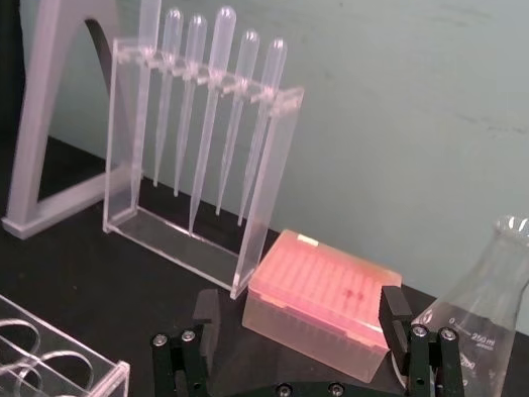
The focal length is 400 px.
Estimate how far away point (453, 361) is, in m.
0.13
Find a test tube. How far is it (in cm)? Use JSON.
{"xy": [276, 56], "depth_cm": 29.0}
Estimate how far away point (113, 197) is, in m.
0.39
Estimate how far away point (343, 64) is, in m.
0.66
